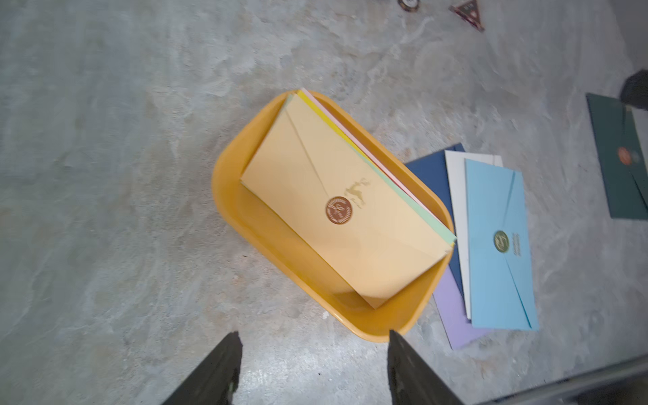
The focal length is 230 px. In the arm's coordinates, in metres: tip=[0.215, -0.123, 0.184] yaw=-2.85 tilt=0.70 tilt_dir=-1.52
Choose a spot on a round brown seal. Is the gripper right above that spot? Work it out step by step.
Round brown seal: at (338, 206)
Going straight down, the gripper lands at: (286, 289)
Offset right in the image ~ 0.052 m
Offset up in the image ~ 0.085 m
Image right, in the arm's axes = (cos(yaw), sin(yaw)) = (cos(-2.85), sin(-2.85)) = (-0.958, -0.287)
Image up, in the arm's axes = (-sin(yaw), cos(yaw)) = (0.287, -0.958)
Move = offset right * image right + offset up * image up = 0.052 * (-0.958, -0.287) + 0.085 * (0.287, -0.958) = (-0.025, -0.096) m
Goal = tip + move = (0.215, -0.123) + (-0.025, -0.096) = (0.190, -0.219) m
Distance to move = sqrt((-0.025)**2 + (-0.096)**2) = 0.099 m
Lined up (within 0.02 m)? 0.099 >= 0.02, so no
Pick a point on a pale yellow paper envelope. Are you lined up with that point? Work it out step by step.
Pale yellow paper envelope: at (304, 167)
Going straight down, the gripper lands at: (286, 289)
Offset right in the image ~ 0.014 m
Offset up in the image ~ 0.122 m
Image right, in the arm's axes = (cos(yaw), sin(yaw)) = (cos(-2.85), sin(-2.85)) = (-0.958, -0.287)
Image up, in the arm's axes = (-sin(yaw), cos(yaw)) = (0.287, -0.958)
Move = offset right * image right + offset up * image up = 0.014 * (-0.958, -0.287) + 0.122 * (0.287, -0.958) = (0.022, -0.121) m
Goal = tip + move = (0.215, -0.123) + (0.022, -0.121) = (0.237, -0.244) m
Distance to move = sqrt(0.022**2 + (-0.121)**2) = 0.123 m
Lined up (within 0.02 m)? 0.123 >= 0.02, so no
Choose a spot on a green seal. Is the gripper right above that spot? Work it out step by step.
Green seal: at (500, 239)
Going straight down, the gripper lands at: (286, 289)
Offset right in the image ~ 0.312 m
Offset up in the image ~ 0.057 m
Image right, in the arm's axes = (cos(yaw), sin(yaw)) = (cos(-2.85), sin(-2.85)) = (-0.958, -0.287)
Image up, in the arm's axes = (-sin(yaw), cos(yaw)) = (0.287, -0.958)
Move = offset right * image right + offset up * image up = 0.312 * (-0.958, -0.287) + 0.057 * (0.287, -0.958) = (-0.283, -0.144) m
Goal = tip + move = (0.215, -0.123) + (-0.283, -0.144) = (-0.068, -0.267) m
Distance to move = sqrt((-0.283)**2 + (-0.144)**2) = 0.318 m
Lined up (within 0.02 m)? 0.318 >= 0.02, so no
